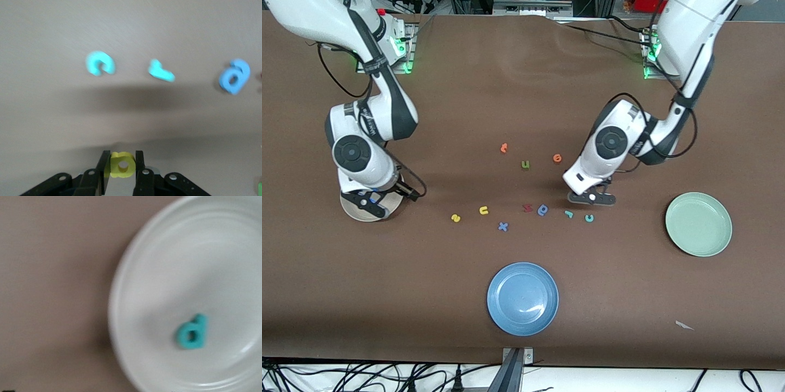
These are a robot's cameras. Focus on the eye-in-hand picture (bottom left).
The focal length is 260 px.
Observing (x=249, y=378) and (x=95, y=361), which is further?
(x=249, y=378)

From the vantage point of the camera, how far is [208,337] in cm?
25.0

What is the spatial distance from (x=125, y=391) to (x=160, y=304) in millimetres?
90

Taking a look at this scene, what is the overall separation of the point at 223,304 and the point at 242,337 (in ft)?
0.13

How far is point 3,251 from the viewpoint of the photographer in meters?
0.21

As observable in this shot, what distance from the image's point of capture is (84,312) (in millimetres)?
228

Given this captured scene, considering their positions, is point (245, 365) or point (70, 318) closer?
point (70, 318)

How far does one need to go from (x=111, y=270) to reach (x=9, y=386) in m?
0.14

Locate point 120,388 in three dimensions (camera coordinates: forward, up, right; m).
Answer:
(0.246, -0.090, -0.010)

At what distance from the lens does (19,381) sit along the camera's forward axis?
22.6 cm

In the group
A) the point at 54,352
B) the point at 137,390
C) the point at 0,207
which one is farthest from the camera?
the point at 137,390

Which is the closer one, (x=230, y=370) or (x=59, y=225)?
(x=59, y=225)

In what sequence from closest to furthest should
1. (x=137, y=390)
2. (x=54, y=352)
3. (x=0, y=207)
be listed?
(x=0, y=207) < (x=54, y=352) < (x=137, y=390)

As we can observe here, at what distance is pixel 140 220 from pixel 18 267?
109 mm

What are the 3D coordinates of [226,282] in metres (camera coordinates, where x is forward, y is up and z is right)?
(0.246, 0.010, 0.086)

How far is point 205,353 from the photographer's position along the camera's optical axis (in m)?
0.25

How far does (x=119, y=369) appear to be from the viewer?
0.797 ft

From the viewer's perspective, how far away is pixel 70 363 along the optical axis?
0.764ft

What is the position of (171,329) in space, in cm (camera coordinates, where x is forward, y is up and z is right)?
(24.1, -3.2, 3.7)

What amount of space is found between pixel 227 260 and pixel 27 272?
175 millimetres

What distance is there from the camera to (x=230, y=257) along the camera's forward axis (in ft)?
0.80

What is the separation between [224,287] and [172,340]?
0.07 metres

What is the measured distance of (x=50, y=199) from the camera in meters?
0.21
